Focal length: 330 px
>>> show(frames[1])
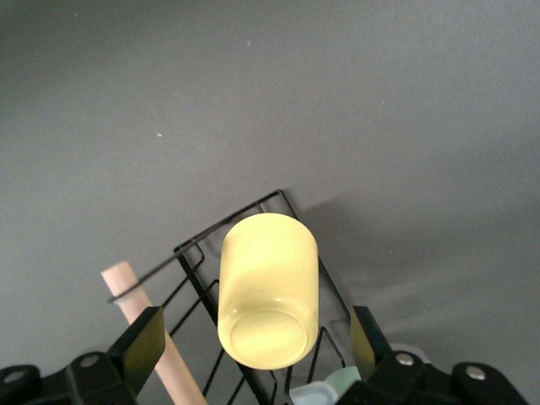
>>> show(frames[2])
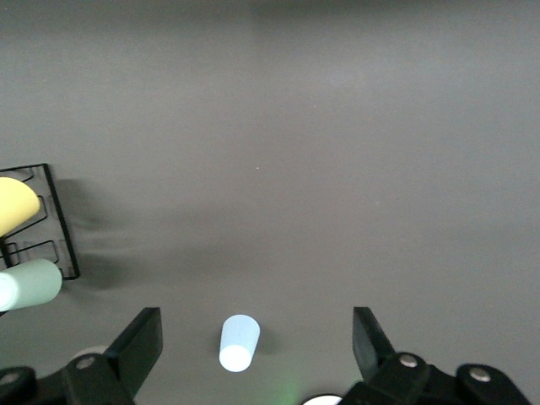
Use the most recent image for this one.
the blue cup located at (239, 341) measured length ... 10.6 cm
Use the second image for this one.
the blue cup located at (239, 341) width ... 6.7 cm
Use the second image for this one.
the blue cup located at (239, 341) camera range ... 58.5 cm
